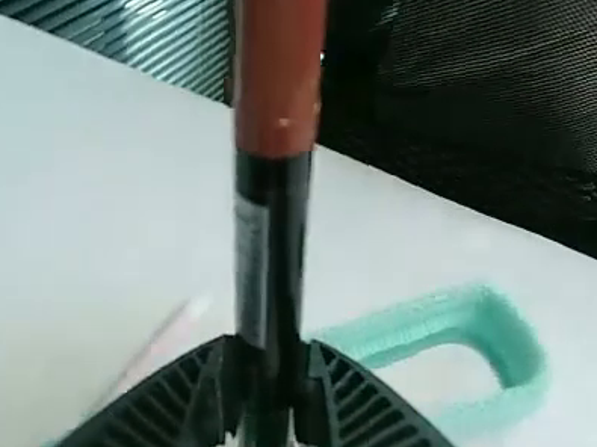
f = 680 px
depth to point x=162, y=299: 39.0 centimeters
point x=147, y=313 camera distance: 38.2 centimeters
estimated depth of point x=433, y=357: 38.3 centimeters
